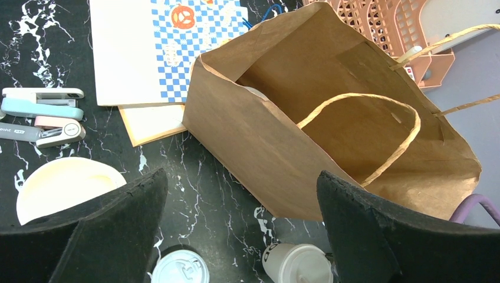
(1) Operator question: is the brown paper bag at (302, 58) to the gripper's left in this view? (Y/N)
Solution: N
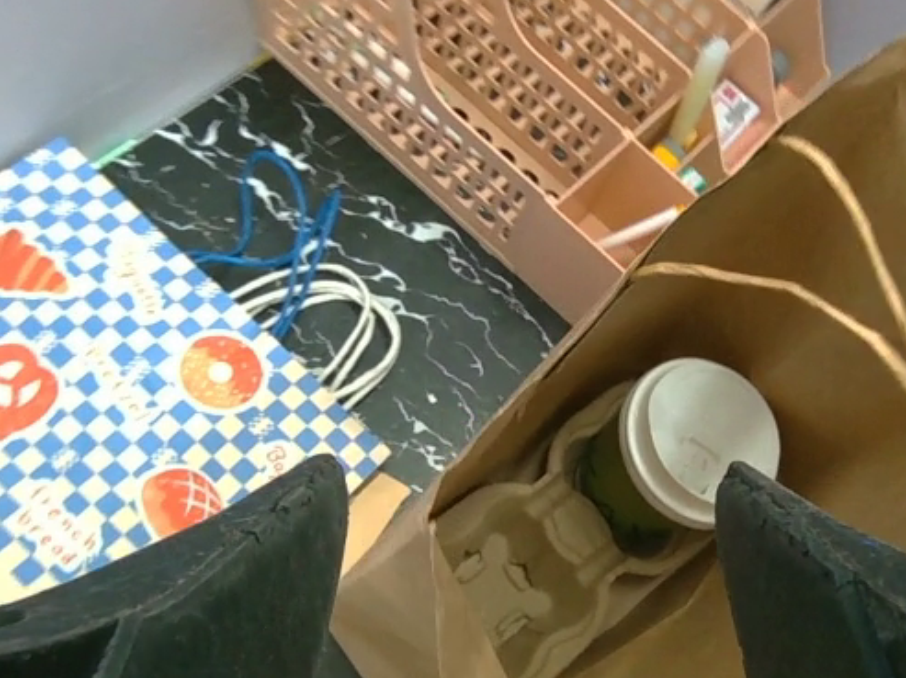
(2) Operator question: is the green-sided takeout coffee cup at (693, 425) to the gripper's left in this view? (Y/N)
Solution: N
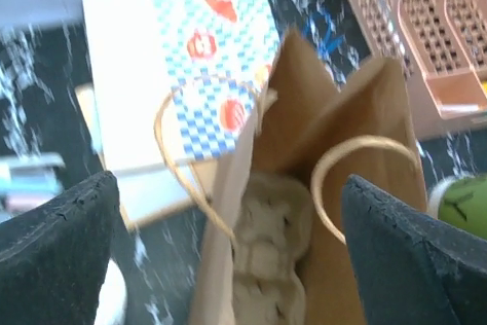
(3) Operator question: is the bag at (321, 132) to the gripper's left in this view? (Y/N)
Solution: N
